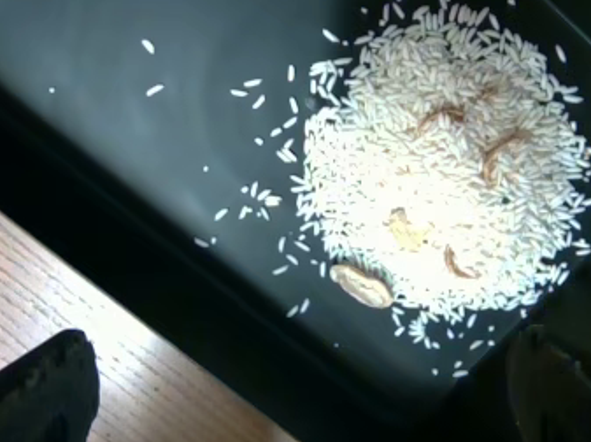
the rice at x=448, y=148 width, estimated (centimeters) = 12.1
